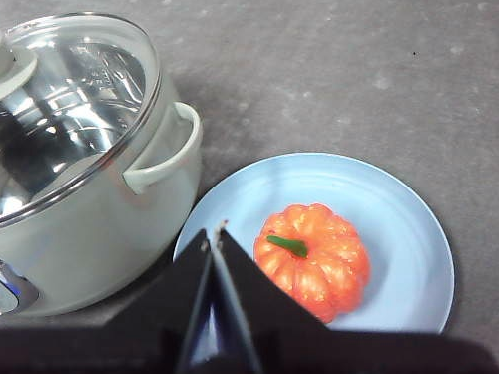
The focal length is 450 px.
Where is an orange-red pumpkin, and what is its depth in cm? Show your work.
Location: (314, 258)
Edges: (268, 217), (362, 294)
Size in pixels = √((362 − 268)² + (294 − 217)²) = 122 px
Actual size ≈ 7.9 cm
Depth = focal length × actual size ÷ size in pixels = 450 × 7.9 ÷ 122 = 29.1 cm
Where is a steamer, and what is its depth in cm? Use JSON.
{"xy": [85, 225], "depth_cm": 29.5}
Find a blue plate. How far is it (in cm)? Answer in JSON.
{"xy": [404, 225], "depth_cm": 34.7}
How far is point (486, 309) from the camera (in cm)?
30.2
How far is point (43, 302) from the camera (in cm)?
32.6
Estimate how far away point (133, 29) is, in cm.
38.3
